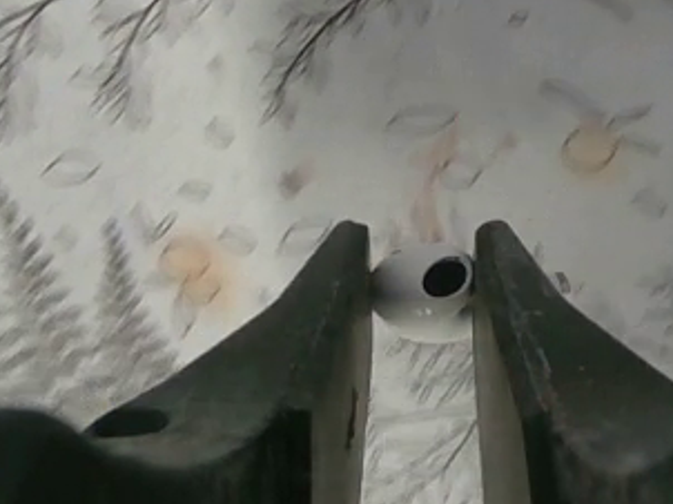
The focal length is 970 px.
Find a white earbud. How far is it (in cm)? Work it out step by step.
Pixel: (422, 277)
Edges: (422, 246), (422, 340)
Span in the image = 340 - 246 = 94 px
Real span ~ 1.5 cm
Distance from the camera = focal length * real span / span in the image = 970 * 1.5 / 94 = 15.5 cm
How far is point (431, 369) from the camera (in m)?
0.18
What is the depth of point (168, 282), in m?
0.18
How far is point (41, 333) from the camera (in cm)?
19.2
